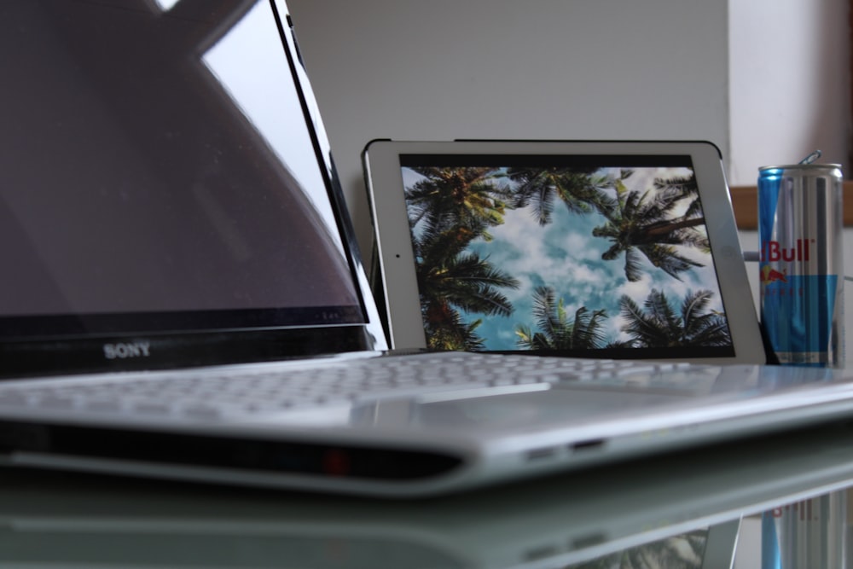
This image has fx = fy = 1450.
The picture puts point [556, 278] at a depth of 91.5 cm.
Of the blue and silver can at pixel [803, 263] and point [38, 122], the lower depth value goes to point [38, 122].
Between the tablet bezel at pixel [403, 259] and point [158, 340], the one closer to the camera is point [158, 340].
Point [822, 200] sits 90.0 cm from the camera.
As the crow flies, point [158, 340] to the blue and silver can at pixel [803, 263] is 42.7 cm.
